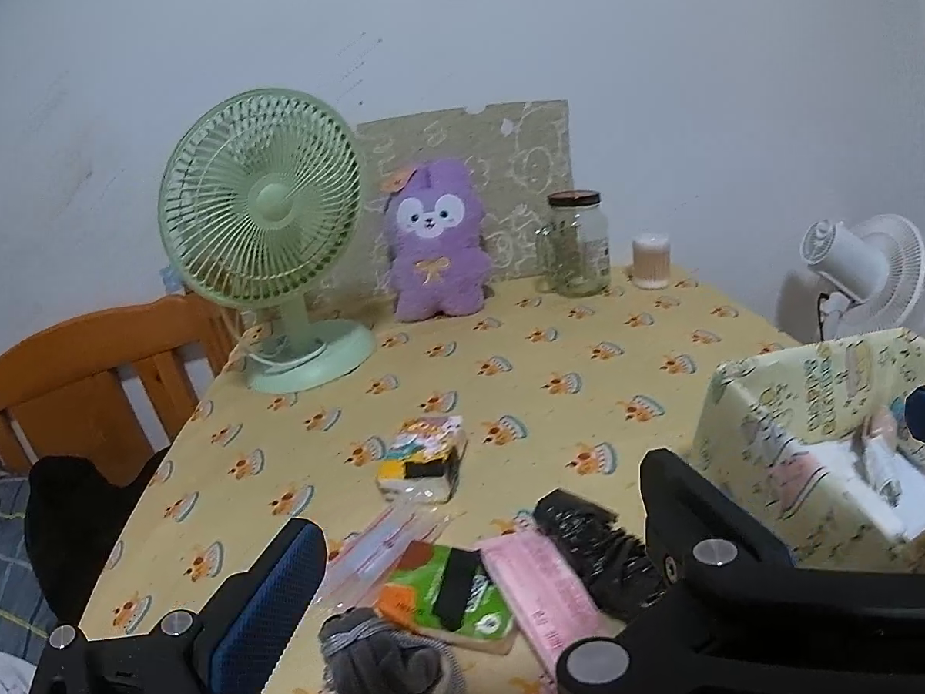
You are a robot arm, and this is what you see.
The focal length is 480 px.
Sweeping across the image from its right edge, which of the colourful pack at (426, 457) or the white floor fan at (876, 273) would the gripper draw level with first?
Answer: The white floor fan.
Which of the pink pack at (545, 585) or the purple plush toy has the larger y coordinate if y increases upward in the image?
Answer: The purple plush toy.
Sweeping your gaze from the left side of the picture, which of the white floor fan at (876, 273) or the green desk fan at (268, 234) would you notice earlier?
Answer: The green desk fan.
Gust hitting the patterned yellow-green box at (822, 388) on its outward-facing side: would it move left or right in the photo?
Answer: Left.
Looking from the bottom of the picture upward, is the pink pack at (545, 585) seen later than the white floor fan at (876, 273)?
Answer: No.
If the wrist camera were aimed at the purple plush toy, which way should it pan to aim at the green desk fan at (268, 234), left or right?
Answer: Left.
